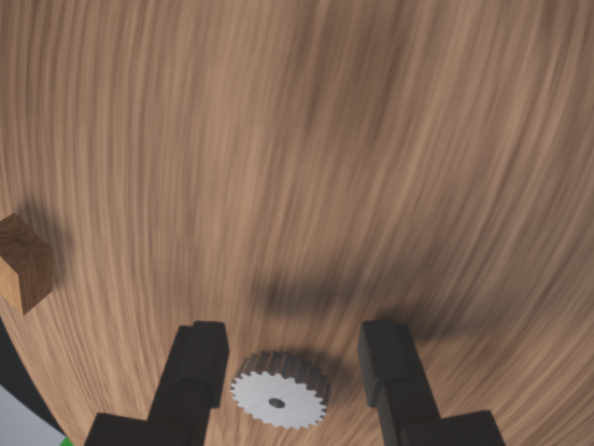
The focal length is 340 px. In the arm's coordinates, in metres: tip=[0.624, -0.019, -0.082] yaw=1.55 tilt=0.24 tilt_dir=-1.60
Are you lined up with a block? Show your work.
Block: at (17, 263)
Spot straight below the gripper: (299, 320)
Gap right in the image: about -0.117 m
Gap up in the image: about 0.014 m
Image right, in the arm's axes = (cos(yaw), sin(yaw)) = (cos(1.55), sin(1.55)) = (0.021, 1.000)
Image up, in the arm's axes = (-sin(yaw), cos(yaw)) = (-1.000, 0.021)
Move = gap right * image right + gap up * image up = -0.117 * (0.021, 1.000) + 0.014 * (-1.000, 0.021) = (-0.016, -0.117) m
New position = tip + move = (0.624, -0.019) + (-0.016, -0.117) = (0.608, -0.136) m
Distance to move = sqrt((-0.016)^2 + (-0.117)^2) = 0.118 m
Lined up (within 0.02 m)? 0.118 >= 0.02, so no
